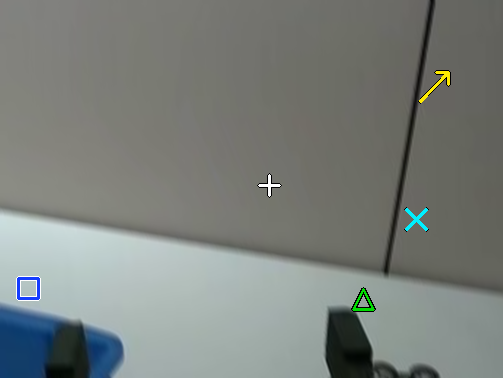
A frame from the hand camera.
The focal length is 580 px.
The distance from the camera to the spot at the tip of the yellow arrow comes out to 20 in.
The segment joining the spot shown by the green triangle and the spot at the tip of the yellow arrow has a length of 9 in.
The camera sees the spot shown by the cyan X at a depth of 23 in.
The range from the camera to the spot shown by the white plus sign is 23 in.
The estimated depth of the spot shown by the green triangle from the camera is 22 in.
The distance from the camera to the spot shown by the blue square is 20 in.
